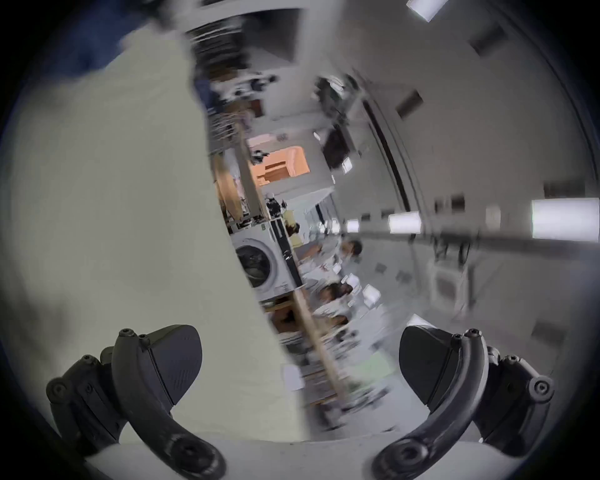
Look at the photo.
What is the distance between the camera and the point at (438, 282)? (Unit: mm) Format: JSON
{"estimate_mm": 2768}
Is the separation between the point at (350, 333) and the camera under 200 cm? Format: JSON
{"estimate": false}
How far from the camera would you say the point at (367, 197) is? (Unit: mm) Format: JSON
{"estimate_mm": 7952}
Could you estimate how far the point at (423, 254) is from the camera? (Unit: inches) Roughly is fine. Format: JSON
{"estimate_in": 216}
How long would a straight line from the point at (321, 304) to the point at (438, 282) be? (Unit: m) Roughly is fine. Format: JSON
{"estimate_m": 2.52}
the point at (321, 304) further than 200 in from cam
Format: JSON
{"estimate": false}
